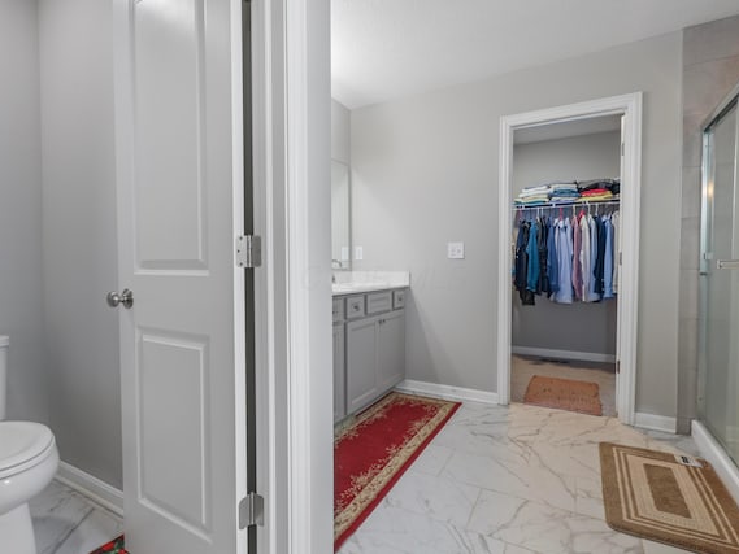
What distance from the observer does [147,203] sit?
1.21 metres

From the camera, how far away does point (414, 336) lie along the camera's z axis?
294 centimetres

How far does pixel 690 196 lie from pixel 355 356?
215 centimetres

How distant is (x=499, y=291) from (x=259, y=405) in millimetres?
2013

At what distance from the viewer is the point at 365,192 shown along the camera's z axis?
10.2 ft

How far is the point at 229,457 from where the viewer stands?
40.2 inches

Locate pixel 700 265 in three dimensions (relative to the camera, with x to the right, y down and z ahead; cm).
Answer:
(188, -7, 206)

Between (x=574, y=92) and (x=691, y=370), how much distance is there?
5.97ft

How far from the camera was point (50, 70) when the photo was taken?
5.52 ft

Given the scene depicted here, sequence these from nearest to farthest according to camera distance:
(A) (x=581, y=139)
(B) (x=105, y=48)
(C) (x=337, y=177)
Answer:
1. (B) (x=105, y=48)
2. (C) (x=337, y=177)
3. (A) (x=581, y=139)

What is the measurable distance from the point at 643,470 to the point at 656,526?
0.45m

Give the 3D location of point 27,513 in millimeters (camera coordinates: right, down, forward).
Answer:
(-1052, 730, 1202)

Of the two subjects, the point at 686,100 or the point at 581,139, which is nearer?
the point at 686,100

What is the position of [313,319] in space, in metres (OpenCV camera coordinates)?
(-0.15, 0.12, 1.04)

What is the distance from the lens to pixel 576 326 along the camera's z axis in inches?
157

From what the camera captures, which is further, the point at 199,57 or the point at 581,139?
the point at 581,139

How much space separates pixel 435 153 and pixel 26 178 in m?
2.34

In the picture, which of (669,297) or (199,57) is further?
(669,297)

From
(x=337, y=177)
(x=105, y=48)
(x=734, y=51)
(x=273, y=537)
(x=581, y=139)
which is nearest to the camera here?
(x=273, y=537)

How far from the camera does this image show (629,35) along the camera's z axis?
2.12 m

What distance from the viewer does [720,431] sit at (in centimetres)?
178

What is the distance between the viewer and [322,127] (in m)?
1.06

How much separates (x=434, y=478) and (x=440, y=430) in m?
0.53
